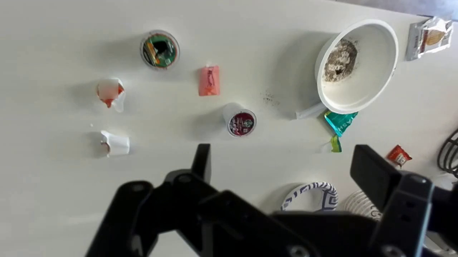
Suppose you trimmed away the left half of the picture. Would most of the teal packet at <340, 123> remain?
yes

Seen from the camera, does reaching the dark red lid from its left put the hand between the teal packet at <340, 123> and the dark red lid?
no

In a 1x2 grid whose cells are indexed by increasing x, which cell contains the green-lidded pod, column 1 or column 0?
column 0

Which of the dark red lid or the green-lidded pod has the larger y coordinate if y increases upward in the image?
the green-lidded pod

The green-lidded pod would fall on which page of a book spread, left or right, if the image is printed as-is?
left

